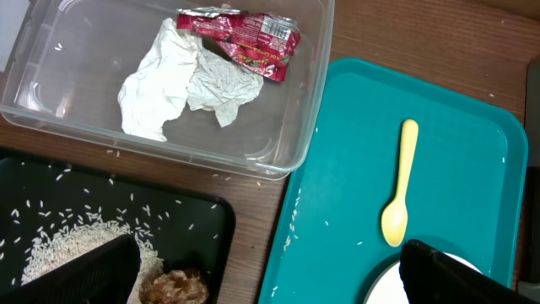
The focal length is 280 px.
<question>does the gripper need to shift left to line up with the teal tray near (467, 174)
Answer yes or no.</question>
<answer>no</answer>
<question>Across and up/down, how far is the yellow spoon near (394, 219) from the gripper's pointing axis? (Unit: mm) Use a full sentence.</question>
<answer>Aligning the claw with the yellow spoon near (394, 219) in gripper coordinates takes 149 mm to the right and 144 mm down.</answer>
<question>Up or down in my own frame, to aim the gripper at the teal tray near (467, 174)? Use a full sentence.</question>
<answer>In the gripper's own frame, pointing straight at the teal tray near (467, 174) requires the gripper to move down.</answer>
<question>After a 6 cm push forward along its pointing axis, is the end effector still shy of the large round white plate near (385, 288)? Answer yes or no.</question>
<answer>yes</answer>
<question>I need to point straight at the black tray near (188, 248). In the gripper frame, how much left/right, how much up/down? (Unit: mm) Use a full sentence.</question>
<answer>Aligning the claw with the black tray near (188, 248) in the gripper's own frame takes 90 mm to the left and 156 mm down.</answer>
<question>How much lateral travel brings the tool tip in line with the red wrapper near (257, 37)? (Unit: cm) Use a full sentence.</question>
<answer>Centering the tool tip on the red wrapper near (257, 37) calls for a sideways translation of 1.5 cm to the left.</answer>
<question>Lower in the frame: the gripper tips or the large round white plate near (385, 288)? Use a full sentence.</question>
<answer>The large round white plate near (385, 288) is lower in the frame.</answer>
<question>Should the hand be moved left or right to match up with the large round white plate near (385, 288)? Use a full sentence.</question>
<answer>The side of the gripper that the large round white plate near (385, 288) is on is the right.</answer>
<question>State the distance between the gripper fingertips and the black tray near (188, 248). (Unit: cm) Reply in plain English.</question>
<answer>Straight-line range from the fingertips to the black tray near (188, 248): 23.7 cm.</answer>
